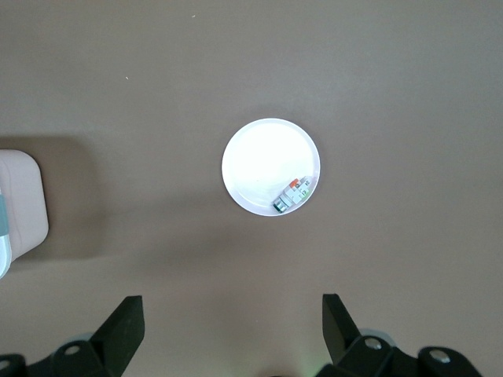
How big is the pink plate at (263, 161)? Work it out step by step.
Physical span ≈ 18.5 cm
Edges: (271, 118), (271, 216)
Span in pixels = 216 - 118 = 98 px
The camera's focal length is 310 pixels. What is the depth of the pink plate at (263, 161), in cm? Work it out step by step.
Distance from the camera = focal length * physical span / span in pixels = 310 * 18.5 / 98 = 58.5 cm
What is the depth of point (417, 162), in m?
0.584
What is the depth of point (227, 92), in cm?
57.0
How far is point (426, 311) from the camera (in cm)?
63.5
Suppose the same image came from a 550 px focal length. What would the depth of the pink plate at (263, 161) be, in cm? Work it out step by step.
Distance from the camera = focal length * physical span / span in pixels = 550 * 18.5 / 98 = 103.8 cm
